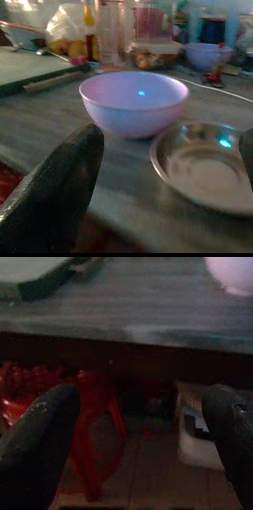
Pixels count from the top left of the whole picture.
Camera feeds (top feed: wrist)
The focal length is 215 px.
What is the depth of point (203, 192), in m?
0.204
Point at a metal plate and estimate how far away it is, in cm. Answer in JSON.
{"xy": [208, 165], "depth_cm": 23.8}
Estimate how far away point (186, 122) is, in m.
0.281
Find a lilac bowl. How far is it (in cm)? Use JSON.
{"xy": [133, 102], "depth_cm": 36.3}
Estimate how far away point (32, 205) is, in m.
0.055
